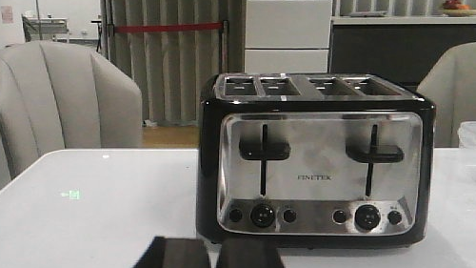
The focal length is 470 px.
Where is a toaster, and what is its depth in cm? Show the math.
Location: (316, 159)
Endpoints: (199, 156), (430, 164)
Apparent size = sqrt((430 - 199)^2 + (164 - 156)^2) = 231 px
Physical size ≈ 24.8 cm
Depth = focal length * physical size / apparent size = 470 * 24.8 / 231 = 50.5 cm
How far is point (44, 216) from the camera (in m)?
0.63
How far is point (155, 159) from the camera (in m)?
0.87
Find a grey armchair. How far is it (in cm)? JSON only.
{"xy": [63, 97], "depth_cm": 153.4}
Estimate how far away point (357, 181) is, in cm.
51.0
